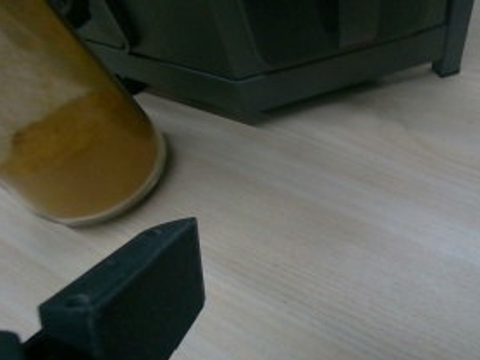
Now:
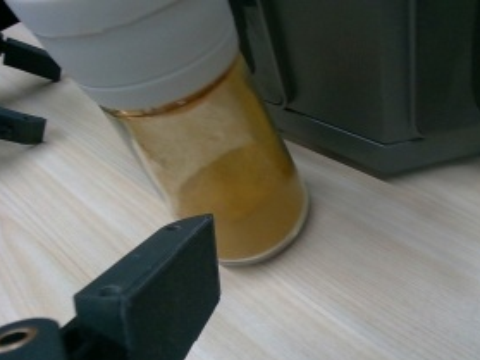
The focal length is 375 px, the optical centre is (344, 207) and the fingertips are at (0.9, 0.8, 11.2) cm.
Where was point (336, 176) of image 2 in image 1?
[199, 125]
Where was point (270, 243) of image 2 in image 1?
[122, 197]
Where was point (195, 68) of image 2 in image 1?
out of view
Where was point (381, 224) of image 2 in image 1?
[245, 168]
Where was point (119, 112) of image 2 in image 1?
out of view
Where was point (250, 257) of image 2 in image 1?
[98, 213]
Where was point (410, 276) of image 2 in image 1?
[282, 219]
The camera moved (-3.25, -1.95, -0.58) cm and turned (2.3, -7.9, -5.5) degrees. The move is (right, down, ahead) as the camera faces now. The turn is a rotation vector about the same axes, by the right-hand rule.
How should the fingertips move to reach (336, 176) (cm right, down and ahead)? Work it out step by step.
Match in image 1: (199, 125)
Lens distortion: small
Corrected for the turn = (199, 125) rotated by (-2.3, 7.9, 5.5) degrees = (264, 133)
Disparity in x = 264 - 336 = -72 px
Pixels from centre = 264 - 344 = -80 px
Depth = (focal length * move right - pixels from centre * move ahead) / disparity = (375 * (-3.25) - (-80) * (-0.58)) / (-72) = (-1218.75 - 46.4) / (-72) = -1265.15 / (-72) = 17.6 cm
Right of the camera = (x - centre x) * depth / focal length = (336 - 344) * 17.6 / 375 = -0.4 cm
Down from the camera = (y - centre y) * depth / focal length = (176 - 207) * 17.6 / 375 = -1.5 cm
Offset = (right, down, depth) - fingertips = (-0.4, -1.5, 17.6) - (0.9, 0.8, 11.2) = (-1.3, -2.3, 6.4) cm
Would closing now pinch that exact spot? no
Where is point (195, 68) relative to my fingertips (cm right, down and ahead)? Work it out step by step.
Match in image 1: out of view, so can't triangulate
Estimated depth ≈ 10.3 cm
Right of the camera = (x - centre x) * depth / focal length = (195 - 344) * 10.3 / 375 = -4.1 cm
Down from the camera = (y - centre y) * depth / focal length = (68 - 207) * 10.3 / 375 = -3.8 cm
Offset = (right, down, depth) - fingertips = (-4.1, -3.8, 10.3) - (0.9, 0.8, 11.2) = (-5.0, -4.6, -0.9) cm
Would closing now pinch that exact spot? no
